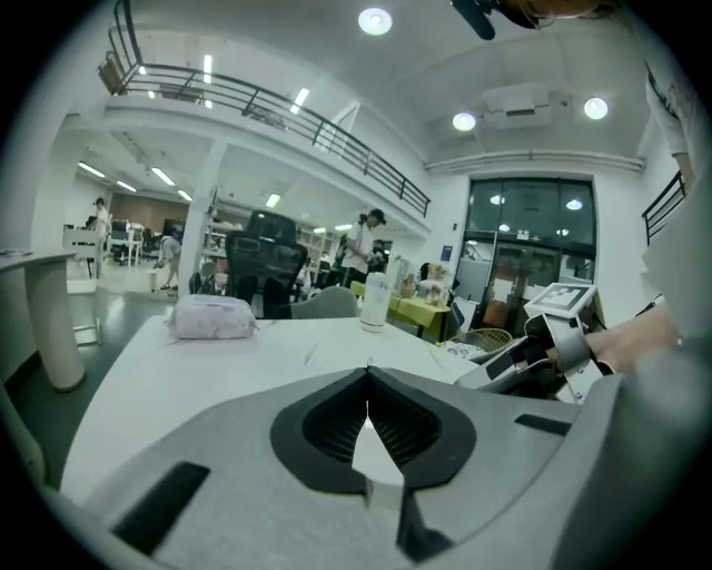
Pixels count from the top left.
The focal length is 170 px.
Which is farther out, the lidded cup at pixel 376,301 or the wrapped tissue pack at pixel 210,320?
lidded cup
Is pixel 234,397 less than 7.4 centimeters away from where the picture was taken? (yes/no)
no
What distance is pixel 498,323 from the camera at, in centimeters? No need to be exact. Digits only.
359
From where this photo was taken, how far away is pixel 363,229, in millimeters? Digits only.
2181
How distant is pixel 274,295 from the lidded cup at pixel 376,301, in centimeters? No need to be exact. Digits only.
84
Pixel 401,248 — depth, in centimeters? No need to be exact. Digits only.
579
